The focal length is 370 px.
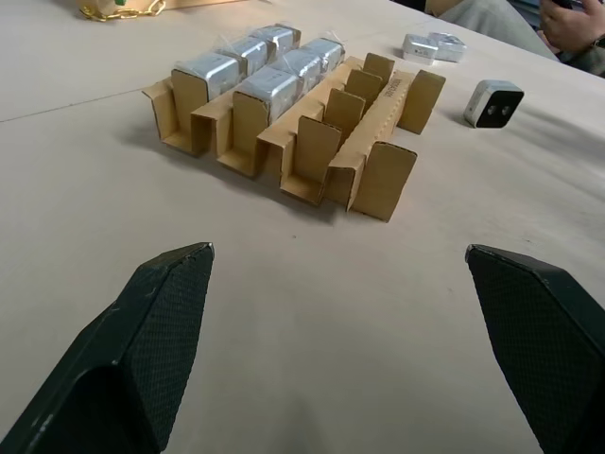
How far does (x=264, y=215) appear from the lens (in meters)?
0.21

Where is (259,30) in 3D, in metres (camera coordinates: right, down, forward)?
(-0.036, -0.166, 0.307)

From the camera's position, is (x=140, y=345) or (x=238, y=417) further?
(x=238, y=417)

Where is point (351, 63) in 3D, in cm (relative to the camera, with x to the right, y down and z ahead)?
(4.2, -14.4, 32.3)

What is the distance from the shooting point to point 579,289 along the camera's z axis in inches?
2.67

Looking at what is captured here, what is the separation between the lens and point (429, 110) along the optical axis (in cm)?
31.0

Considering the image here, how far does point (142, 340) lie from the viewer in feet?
0.20

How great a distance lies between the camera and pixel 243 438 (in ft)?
0.39

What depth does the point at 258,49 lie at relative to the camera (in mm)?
283

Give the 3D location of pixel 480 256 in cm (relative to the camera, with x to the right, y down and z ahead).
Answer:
(4.6, 0.7, 9.6)

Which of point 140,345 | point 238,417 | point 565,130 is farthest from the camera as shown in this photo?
point 565,130

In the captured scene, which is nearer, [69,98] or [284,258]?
[284,258]

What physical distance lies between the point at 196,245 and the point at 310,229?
11.7 cm

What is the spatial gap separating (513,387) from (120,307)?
3.21 inches

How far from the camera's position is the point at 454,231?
0.752 ft

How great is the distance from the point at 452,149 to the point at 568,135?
0.16m

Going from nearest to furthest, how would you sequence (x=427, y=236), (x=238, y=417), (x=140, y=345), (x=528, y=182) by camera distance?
1. (x=140, y=345)
2. (x=238, y=417)
3. (x=427, y=236)
4. (x=528, y=182)

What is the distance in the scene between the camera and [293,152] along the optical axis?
0.729ft

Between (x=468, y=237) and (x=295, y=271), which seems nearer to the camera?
(x=295, y=271)

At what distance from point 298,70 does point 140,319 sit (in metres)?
0.23

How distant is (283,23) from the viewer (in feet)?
1.64

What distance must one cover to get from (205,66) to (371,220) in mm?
144

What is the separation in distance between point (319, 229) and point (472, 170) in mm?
156
